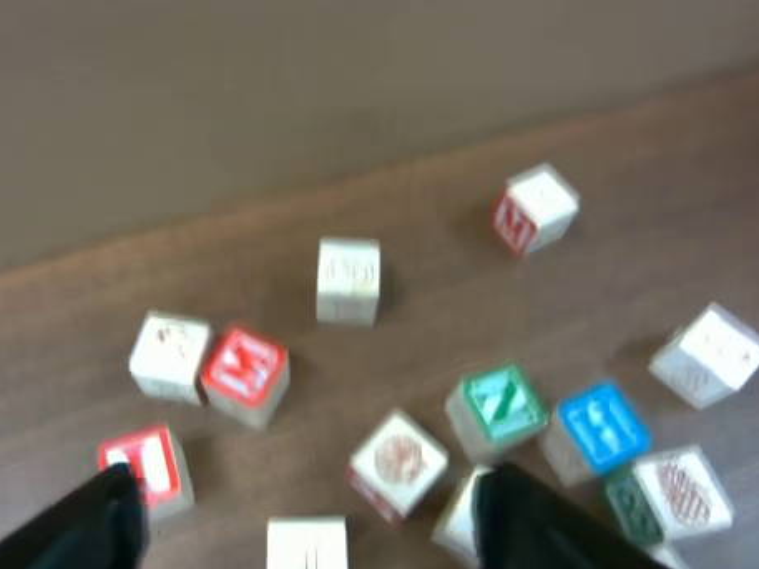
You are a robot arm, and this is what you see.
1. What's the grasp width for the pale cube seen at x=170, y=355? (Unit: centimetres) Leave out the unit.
3.2
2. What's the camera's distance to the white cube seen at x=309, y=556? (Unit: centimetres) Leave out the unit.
20.2
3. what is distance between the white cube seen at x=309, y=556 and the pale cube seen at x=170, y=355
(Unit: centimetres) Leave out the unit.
10.4
